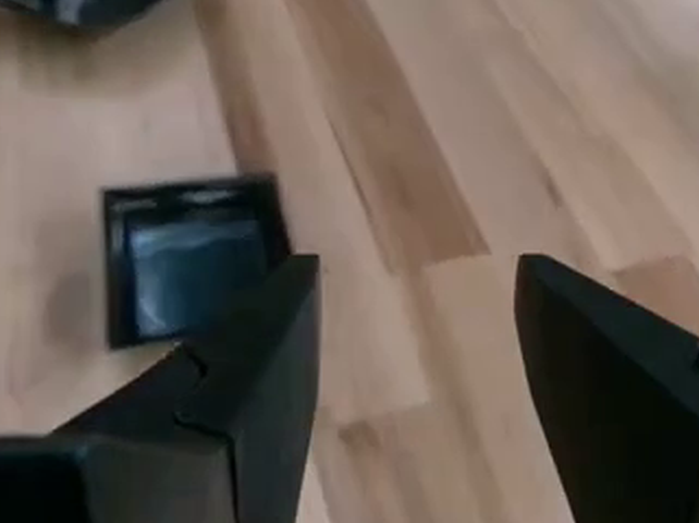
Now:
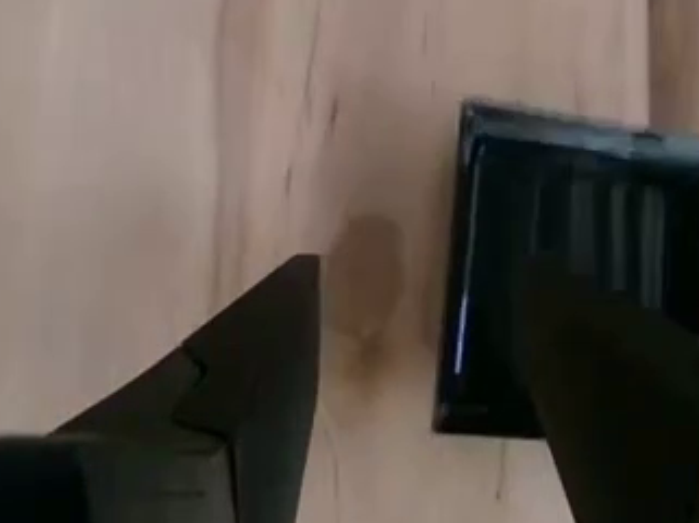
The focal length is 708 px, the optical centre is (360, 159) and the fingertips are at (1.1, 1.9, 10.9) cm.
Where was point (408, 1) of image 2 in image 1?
[76, 169]
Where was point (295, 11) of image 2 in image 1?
[9, 191]
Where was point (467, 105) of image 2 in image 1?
[106, 192]
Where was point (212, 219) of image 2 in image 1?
out of view
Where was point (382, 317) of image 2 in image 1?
[86, 324]
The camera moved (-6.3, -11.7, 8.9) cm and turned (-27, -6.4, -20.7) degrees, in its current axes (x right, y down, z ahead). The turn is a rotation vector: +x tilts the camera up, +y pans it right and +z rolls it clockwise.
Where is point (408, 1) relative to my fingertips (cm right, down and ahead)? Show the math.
In image 1: (76, 169)
Lens distortion: small
With the camera's turn undone = (76, 169) rotated by (27, 6.4, 20.7) degrees = (211, -279)
Disparity in y = -279 − 1 = -280 px
Pixels from centre = -279 − 159 = -438 px
Depth = (focal length × move down − pixels from centre × move ahead) / disparity = (708 × (-11.7) − (-438) × 8.9) / (-280) = (-8283.6 − (-3898.2)) / (-280) = -4385.4 / (-280) = 15.7 cm
Right of the camera = (x − centre x) × depth / focal length = (408 − 360) × 15.7 / 708 = 1.1 cm
Down from the camera = (y − centre y) × depth / focal length = (1 − 159) × 15.7 / 708 = -3.5 cm
Offset = (right, down, depth) − fingertips = (1.1, -3.5, 15.7) − (1.1, 1.9, 10.9) = (0.0, -5.4, 4.8) cm
Would closing now pinch that exact spot? no
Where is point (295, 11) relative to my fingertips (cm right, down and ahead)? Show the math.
In image 1: (9, 191)
Lens distortion: small
With the camera's turn undone = (9, 191) rotated by (27, 6.4, 20.7) degrees = (138, -278)
Disparity in y = -278 − 11 = -289 px
Pixels from centre = -278 − 159 = -437 px
Depth = (focal length × move down − pixels from centre × move ahead) / disparity = (708 × (-11.7) − (-437) × 8.9) / (-289) = (-8283.6 − (-3889.3)) / (-289) = -4394.3 / (-289) = 15.2 cm
Right of the camera = (x − centre x) × depth / focal length = (295 − 360) × 15.2 / 708 = -1.4 cm
Down from the camera = (y − centre y) × depth / focal length = (11 − 159) × 15.2 / 708 = -3.2 cm
Offset = (right, down, depth) − fingertips = (-1.4, -3.2, 15.2) − (1.1, 1.9, 10.9) = (-2.5, -5.1, 4.3) cm
Would closing now pinch that exact spot? no
